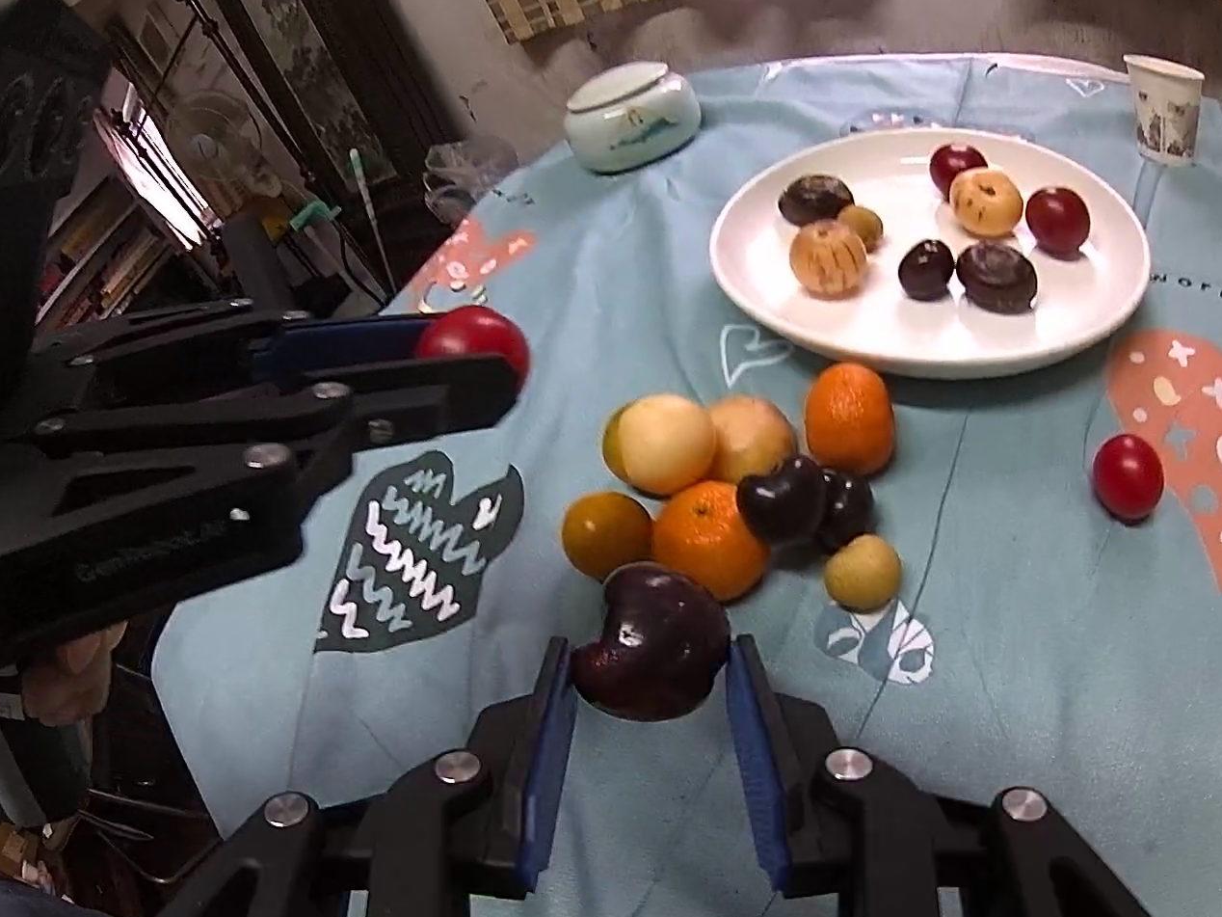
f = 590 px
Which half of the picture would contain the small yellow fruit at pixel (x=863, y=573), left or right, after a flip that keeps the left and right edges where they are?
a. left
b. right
b. right

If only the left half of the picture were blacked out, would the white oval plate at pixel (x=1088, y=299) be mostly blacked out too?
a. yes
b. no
b. no

